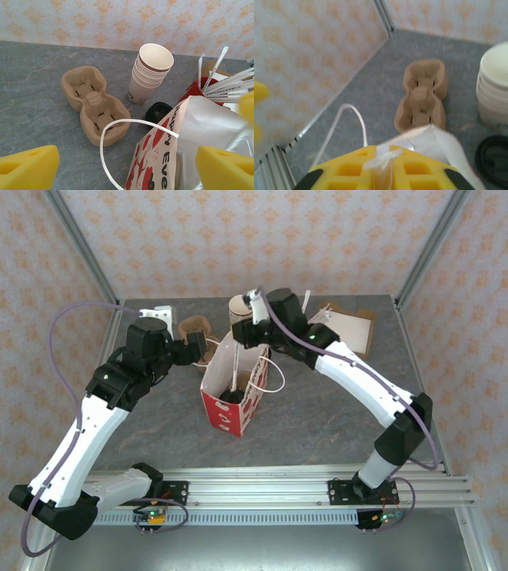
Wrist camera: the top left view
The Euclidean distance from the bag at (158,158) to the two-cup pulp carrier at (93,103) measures 22 centimeters.
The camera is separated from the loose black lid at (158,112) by 46 centimeters.
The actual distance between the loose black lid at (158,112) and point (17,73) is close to 45 centimeters.
